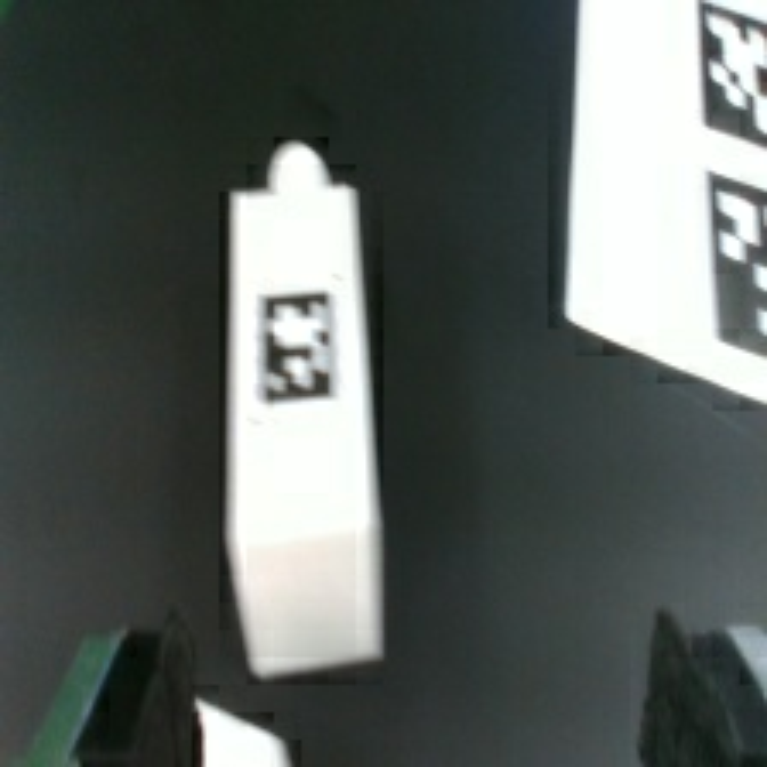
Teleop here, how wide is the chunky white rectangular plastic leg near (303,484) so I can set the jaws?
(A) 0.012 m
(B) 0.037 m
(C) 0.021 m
B
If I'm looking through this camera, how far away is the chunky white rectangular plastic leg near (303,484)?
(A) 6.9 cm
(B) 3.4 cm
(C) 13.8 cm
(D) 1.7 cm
C
